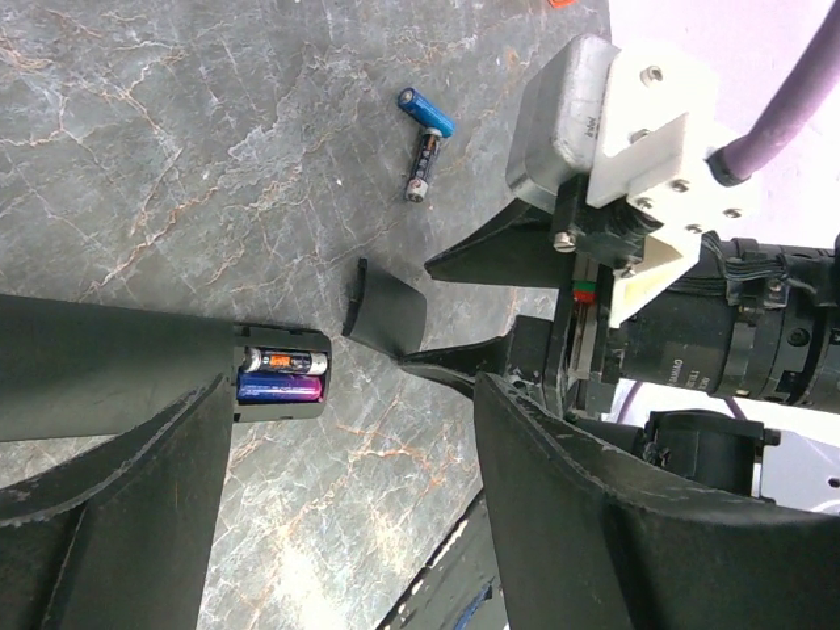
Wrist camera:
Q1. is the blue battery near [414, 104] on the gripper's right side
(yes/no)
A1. Yes.

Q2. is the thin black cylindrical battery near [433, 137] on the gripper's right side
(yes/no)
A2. Yes.

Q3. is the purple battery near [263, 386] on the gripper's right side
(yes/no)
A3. No.

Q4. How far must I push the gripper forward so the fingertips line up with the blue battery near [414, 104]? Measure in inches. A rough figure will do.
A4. 7 in.

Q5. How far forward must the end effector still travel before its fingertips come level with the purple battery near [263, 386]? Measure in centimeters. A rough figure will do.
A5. 3 cm.

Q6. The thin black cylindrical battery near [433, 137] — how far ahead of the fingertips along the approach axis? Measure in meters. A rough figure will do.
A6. 0.19 m.

